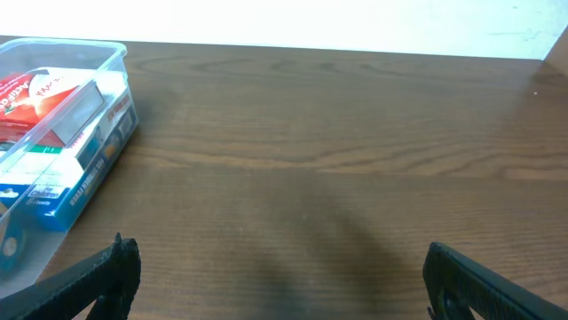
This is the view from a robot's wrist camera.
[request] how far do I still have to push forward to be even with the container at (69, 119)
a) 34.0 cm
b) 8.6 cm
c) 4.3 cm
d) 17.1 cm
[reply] d
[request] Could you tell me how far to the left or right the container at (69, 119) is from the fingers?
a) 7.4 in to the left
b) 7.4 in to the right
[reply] a
